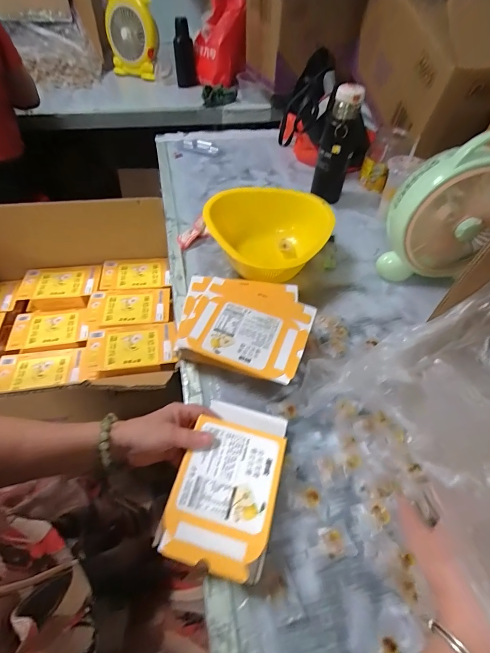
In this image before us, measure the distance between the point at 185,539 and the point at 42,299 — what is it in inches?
24.60

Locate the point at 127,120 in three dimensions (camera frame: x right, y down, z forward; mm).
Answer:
(-440, -773, 1182)

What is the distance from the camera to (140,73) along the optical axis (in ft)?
4.701

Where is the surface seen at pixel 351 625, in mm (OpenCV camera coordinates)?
(103, 291, 306)

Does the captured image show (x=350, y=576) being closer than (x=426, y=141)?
Yes

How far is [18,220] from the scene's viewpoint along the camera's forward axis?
65.8cm

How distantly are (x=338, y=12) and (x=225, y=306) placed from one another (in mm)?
1087

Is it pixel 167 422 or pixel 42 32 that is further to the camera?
pixel 42 32

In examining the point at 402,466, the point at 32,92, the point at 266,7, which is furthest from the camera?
the point at 266,7

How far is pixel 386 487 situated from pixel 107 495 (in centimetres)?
39.0

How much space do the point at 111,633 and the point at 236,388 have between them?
0.291 meters

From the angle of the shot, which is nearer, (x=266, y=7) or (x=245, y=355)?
(x=245, y=355)

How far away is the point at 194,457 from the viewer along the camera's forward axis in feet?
1.150

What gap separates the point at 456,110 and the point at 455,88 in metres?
0.056

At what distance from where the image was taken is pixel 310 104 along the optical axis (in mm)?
752

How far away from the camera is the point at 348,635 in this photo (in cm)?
30.1

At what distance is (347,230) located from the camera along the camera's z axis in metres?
0.706

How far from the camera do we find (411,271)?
1.973ft

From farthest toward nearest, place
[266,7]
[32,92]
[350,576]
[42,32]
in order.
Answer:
[42,32] > [266,7] > [32,92] > [350,576]

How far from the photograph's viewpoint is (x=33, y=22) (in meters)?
1.150

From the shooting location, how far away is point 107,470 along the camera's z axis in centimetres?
50.7

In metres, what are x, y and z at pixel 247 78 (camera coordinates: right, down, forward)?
(0.009, -1.013, 1.286)

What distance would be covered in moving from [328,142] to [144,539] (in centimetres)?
80.6
